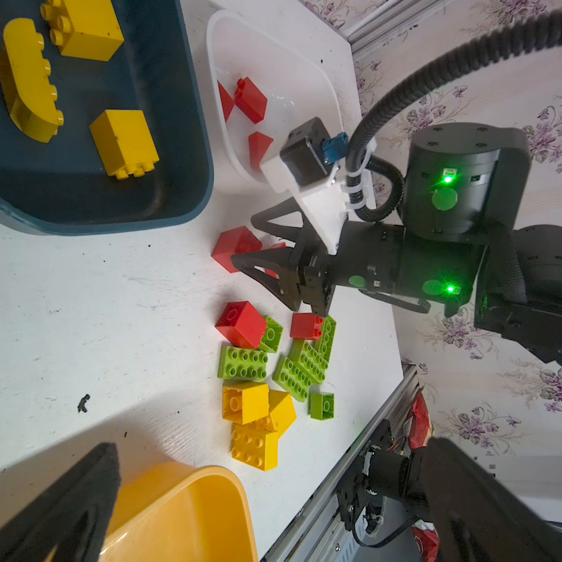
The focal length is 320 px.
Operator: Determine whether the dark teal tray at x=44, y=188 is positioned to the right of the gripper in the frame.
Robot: No
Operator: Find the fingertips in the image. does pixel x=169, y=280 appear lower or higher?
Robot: Higher
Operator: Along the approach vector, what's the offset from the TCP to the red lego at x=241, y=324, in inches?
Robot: 8.1 inches
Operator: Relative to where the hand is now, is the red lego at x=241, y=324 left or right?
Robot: Left
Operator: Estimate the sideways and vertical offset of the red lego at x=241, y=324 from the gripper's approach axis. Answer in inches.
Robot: Left 1.4 inches and down 3.9 inches
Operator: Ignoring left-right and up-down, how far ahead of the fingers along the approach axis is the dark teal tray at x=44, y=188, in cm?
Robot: 16.9 centimeters
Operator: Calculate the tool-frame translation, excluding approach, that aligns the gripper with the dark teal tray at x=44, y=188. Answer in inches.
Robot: Left 6.6 inches and up 1.5 inches
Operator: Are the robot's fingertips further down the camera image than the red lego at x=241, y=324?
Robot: Yes
